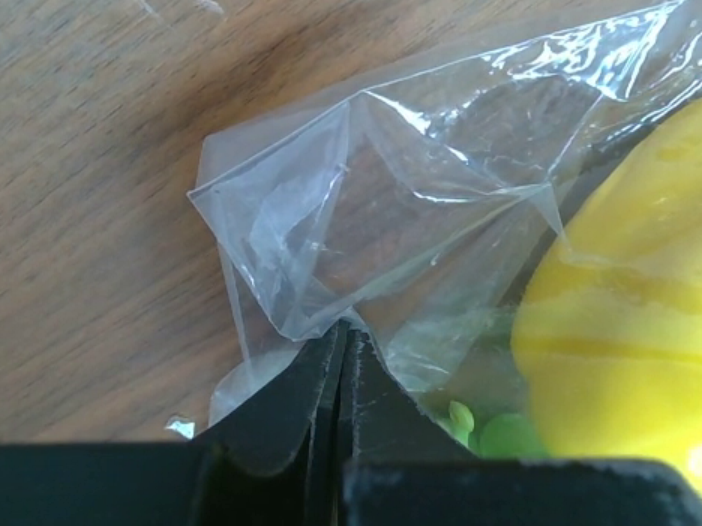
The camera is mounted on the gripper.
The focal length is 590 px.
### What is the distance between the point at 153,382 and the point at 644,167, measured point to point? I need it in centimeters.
Approx. 13.0 centimeters

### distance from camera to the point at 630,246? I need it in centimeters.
Approx. 12.0 centimeters

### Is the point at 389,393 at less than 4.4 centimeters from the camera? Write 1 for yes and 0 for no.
0

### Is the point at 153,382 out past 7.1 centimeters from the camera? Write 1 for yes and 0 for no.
1

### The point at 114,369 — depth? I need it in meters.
Approx. 0.151 meters

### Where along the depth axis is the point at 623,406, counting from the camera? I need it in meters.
Approx. 0.113 meters

